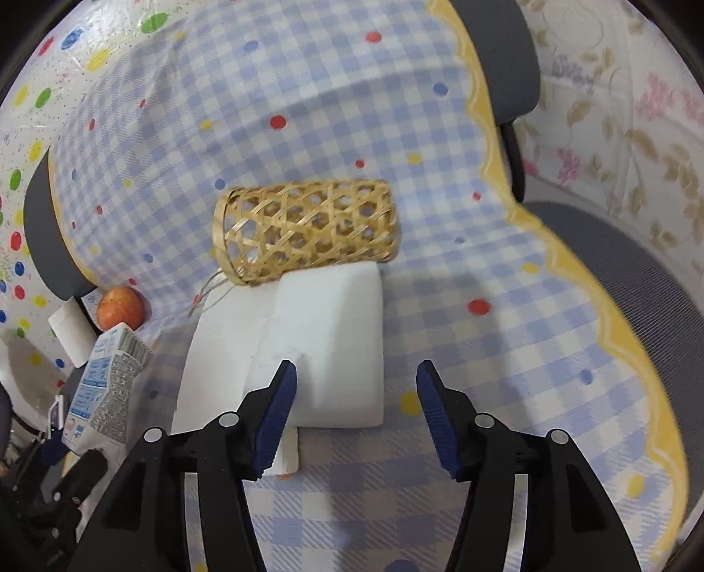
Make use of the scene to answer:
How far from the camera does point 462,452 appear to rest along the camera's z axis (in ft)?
0.208

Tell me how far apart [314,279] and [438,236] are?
0.129 metres

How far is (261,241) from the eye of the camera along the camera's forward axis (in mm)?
183

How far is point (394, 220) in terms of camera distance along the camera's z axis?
20.2 cm

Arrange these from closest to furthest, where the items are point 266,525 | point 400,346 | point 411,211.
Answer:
point 266,525 → point 400,346 → point 411,211

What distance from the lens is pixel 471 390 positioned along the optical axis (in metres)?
0.129

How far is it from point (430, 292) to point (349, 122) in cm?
17.6

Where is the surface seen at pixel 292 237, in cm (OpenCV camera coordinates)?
(-4.5, -4.5, 18.8)

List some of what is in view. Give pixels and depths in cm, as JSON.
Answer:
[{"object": "woven basket", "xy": [304, 229], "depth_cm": 18.4}, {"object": "white foam block", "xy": [339, 343], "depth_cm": 13.6}]

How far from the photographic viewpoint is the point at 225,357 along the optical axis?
0.177 metres

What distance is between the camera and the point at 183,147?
0.204 meters

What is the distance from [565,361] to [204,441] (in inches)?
6.76

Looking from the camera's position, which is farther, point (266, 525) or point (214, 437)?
point (266, 525)

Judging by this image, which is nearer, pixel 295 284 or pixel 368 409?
pixel 368 409

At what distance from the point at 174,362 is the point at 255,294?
103mm

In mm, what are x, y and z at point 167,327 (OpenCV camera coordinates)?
(-207, 30, 247)

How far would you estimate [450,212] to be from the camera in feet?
0.838

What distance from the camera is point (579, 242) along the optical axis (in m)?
0.169
